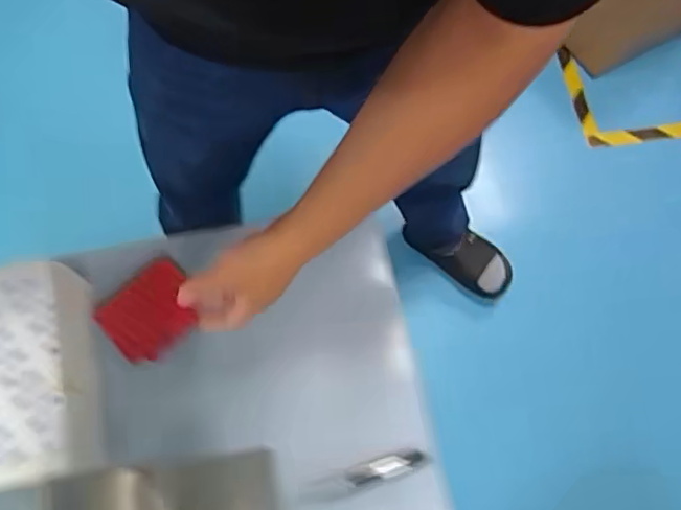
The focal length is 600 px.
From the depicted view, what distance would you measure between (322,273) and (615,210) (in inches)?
52.77

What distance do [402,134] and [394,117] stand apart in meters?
0.014

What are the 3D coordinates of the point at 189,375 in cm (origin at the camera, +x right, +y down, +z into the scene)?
(-17.2, 13.8, 66.8)

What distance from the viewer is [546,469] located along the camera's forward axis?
154.6cm

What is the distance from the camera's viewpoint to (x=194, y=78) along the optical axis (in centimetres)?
63.0

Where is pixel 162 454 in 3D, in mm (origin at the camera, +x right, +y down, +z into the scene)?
(-196, 220, 644)

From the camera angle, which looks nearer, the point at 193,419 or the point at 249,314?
the point at 249,314

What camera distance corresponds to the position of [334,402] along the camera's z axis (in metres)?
0.651

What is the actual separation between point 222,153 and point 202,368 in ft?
0.919

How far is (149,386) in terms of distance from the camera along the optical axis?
0.666 meters

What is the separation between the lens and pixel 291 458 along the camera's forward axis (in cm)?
64.4

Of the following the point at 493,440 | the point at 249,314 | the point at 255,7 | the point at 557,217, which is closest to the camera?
the point at 255,7

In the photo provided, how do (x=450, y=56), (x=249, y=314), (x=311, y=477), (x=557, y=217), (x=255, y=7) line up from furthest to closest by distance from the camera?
1. (x=557, y=217)
2. (x=311, y=477)
3. (x=249, y=314)
4. (x=255, y=7)
5. (x=450, y=56)

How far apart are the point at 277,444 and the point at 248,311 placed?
19.6cm

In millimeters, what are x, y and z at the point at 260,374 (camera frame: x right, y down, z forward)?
(-90, 135, 668)

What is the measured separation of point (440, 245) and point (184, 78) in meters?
0.754

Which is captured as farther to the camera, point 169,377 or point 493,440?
point 493,440

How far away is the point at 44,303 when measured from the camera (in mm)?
584

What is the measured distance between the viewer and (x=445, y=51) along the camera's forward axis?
1.192 ft

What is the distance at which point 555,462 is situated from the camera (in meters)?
1.555

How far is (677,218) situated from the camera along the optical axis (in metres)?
1.651

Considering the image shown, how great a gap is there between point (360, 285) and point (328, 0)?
36.1 centimetres

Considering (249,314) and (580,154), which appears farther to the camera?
(580,154)
